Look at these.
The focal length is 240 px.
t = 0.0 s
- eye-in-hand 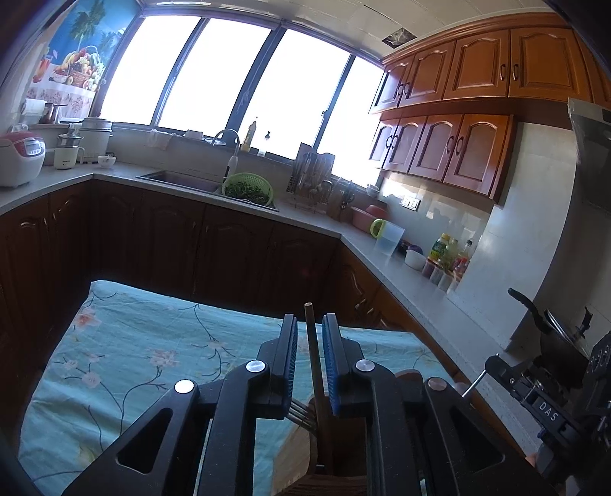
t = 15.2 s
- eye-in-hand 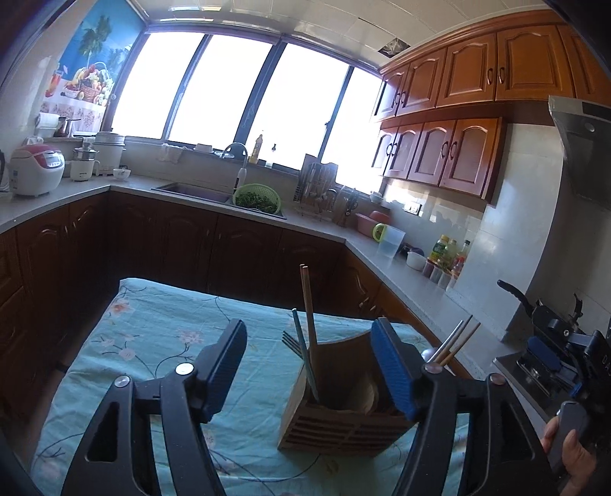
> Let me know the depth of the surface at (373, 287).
Approx. 1013 millimeters.
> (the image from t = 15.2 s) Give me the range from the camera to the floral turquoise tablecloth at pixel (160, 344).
Approx. 312 millimeters.
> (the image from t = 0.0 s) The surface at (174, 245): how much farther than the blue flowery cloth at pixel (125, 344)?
Approx. 830 millimeters.
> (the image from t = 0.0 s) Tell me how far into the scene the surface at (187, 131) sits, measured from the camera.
Approx. 1410 millimeters.
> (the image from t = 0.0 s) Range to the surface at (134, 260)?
Approx. 1050 millimeters.
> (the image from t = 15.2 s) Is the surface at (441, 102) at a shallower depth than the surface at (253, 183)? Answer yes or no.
Yes.
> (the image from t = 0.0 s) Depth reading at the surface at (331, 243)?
Approx. 1297 millimeters.
